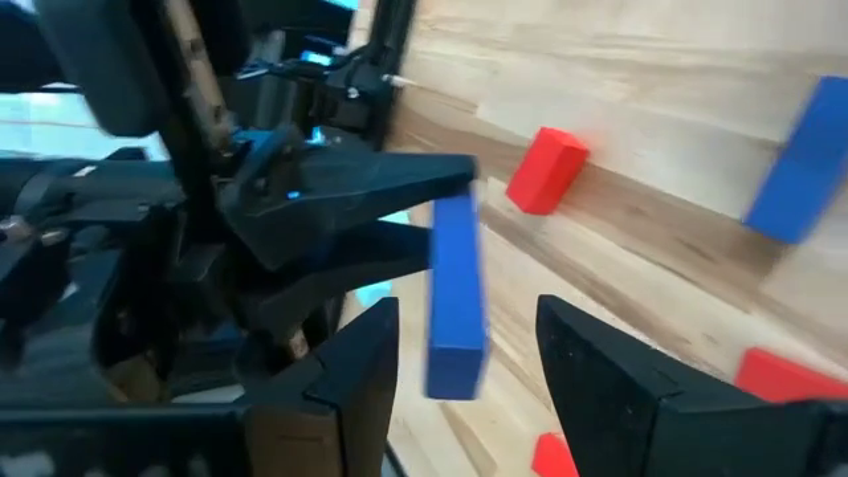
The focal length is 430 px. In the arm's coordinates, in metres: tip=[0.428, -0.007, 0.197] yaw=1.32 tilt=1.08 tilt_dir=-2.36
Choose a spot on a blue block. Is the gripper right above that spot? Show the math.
Blue block: at (457, 346)
Spot straight below the gripper: (791, 299)
Gap right in the image ~ -0.003 m
Gap up in the image ~ -0.009 m
Image right, in the arm's axes = (cos(yaw), sin(yaw)) = (cos(1.32), sin(1.32)) = (0.248, 0.969)
Image up, in the arm's axes = (-sin(yaw), cos(yaw)) = (-0.969, 0.248)
Move = gap right * image right + gap up * image up = -0.003 * (0.248, 0.969) + (-0.009) * (-0.969, 0.248) = (0.008, -0.005) m
New position = tip + move = (0.428, -0.007) + (0.008, -0.005) = (0.436, -0.012) m
Distance to move = sqrt(0.008**2 + (-0.005)**2) = 0.009 m
Lined up (within 0.02 m)? 0.009 < 0.02, so yes
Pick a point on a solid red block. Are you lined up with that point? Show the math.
Solid red block: at (773, 378)
Spot straight below the gripper: (791, 299)
Gap right in the image ~ -0.006 m
Gap up in the image ~ -0.039 m
Image right, in the arm's axes = (cos(yaw), sin(yaw)) = (cos(1.32), sin(1.32)) = (0.248, 0.969)
Image up, in the arm's axes = (-sin(yaw), cos(yaw)) = (-0.969, 0.248)
Move = gap right * image right + gap up * image up = -0.006 * (0.248, 0.969) + (-0.039) * (-0.969, 0.248) = (0.036, -0.015) m
New position = tip + move = (0.428, -0.007) + (0.036, -0.015) = (0.464, -0.022) m
Distance to move = sqrt(0.036**2 + (-0.015)**2) = 0.039 m
Lined up (within 0.02 m)? 0.039 >= 0.02, so no
